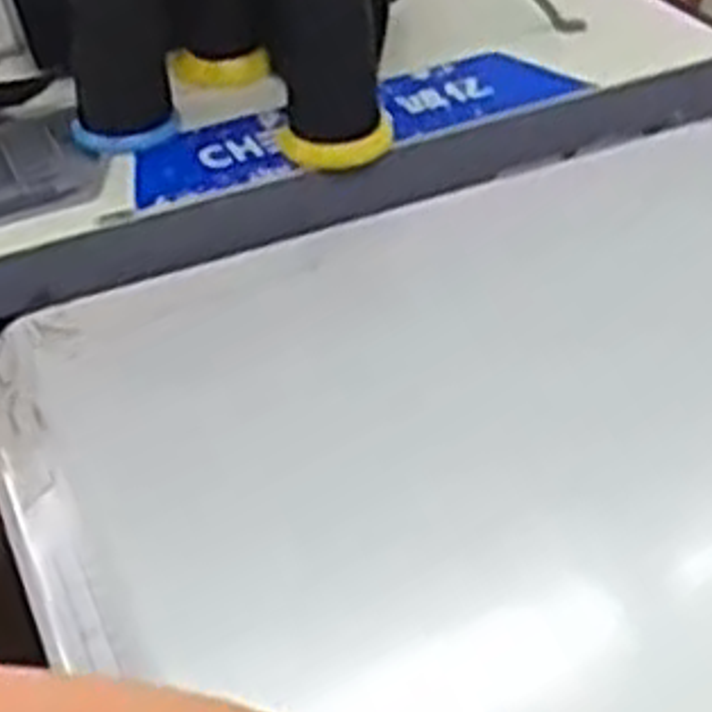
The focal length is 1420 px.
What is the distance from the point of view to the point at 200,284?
2.235ft

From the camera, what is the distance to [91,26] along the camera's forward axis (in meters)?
0.759

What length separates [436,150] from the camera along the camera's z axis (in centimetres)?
75.2

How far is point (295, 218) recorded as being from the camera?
2.341ft

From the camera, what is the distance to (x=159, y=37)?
790mm

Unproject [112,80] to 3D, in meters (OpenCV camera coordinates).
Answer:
(-0.139, -0.157, 0.793)

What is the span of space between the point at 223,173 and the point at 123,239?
7.4 centimetres

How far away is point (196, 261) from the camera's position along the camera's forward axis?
709mm

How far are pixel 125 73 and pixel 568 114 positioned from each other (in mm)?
251

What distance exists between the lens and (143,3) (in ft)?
2.528

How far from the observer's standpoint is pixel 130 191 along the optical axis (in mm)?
729

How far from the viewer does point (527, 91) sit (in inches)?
31.36

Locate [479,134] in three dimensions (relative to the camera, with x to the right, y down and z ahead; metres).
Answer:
(0.067, -0.120, 0.765)

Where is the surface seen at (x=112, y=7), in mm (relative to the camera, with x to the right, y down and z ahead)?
(-135, -193, 768)
